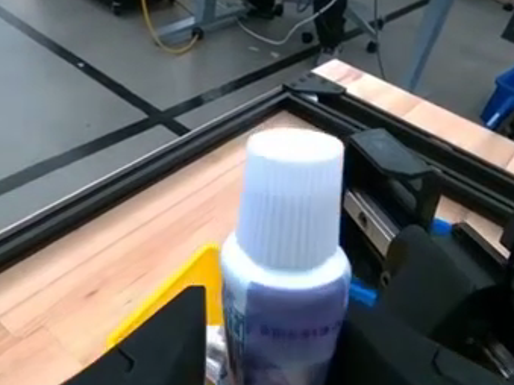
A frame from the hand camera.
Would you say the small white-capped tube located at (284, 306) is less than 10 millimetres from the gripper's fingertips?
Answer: No.
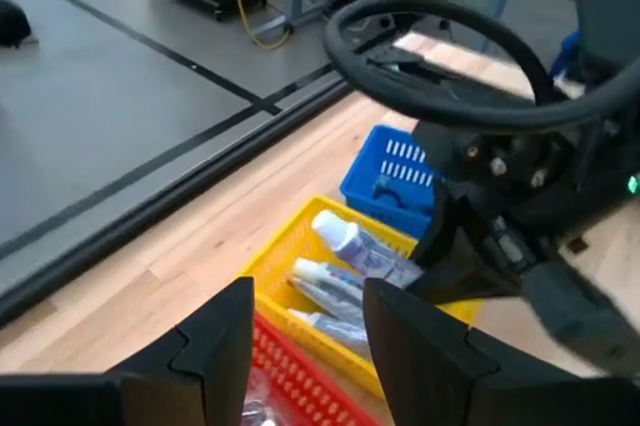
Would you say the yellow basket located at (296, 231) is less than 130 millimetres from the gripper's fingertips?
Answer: No.
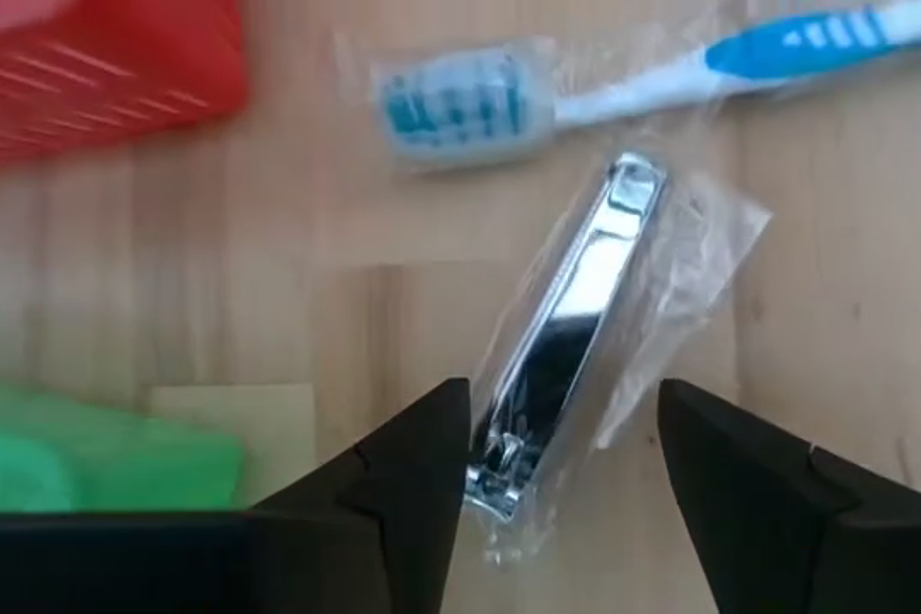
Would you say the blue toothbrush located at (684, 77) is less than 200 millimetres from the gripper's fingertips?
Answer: Yes.
